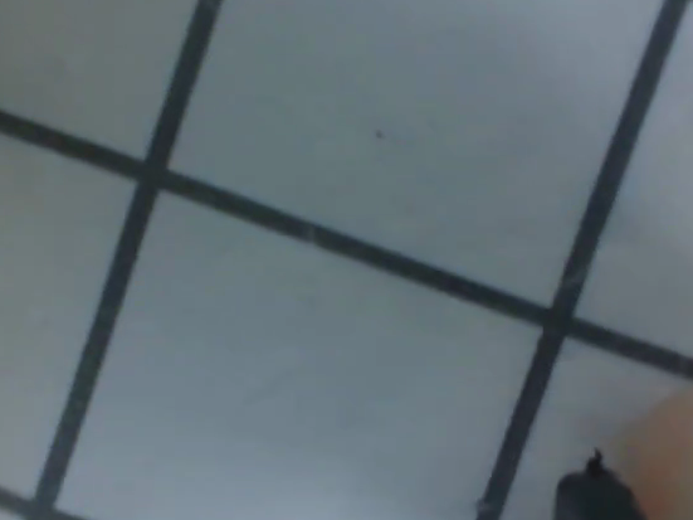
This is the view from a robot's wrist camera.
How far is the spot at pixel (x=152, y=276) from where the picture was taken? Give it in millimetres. 144mm
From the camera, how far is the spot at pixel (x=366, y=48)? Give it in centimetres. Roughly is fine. 14cm
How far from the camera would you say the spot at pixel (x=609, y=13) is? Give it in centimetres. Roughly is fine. 14cm
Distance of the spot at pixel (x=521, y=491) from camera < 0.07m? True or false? false
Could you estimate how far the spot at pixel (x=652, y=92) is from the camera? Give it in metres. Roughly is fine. 0.14m
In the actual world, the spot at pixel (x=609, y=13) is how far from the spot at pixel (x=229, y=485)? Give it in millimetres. 75mm
